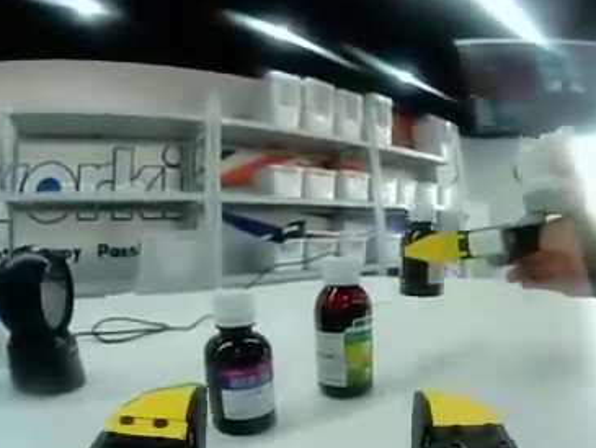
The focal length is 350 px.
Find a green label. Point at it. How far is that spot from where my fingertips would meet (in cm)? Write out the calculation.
Where the fingertips would meet: pixel (289, 380), depth ≈ 12.4 cm
Green label: pixel (351, 339), depth ≈ 26.2 cm
Ahead = object depth - fingertip depth = 26.2 - 12.4 = 13.8 cm
Right of the fingertips ≈ 4.6 cm
Down from the fingertips ≈ 2.1 cm
Distance = √(ahead² + right² + down²) = √(13.8² + 4.6² + 2.1²) = 14.7 cm
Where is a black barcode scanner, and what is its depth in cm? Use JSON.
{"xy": [31, 322], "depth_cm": 23.7}
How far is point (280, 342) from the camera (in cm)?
43.8
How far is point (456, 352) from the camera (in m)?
0.34
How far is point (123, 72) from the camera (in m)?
2.15
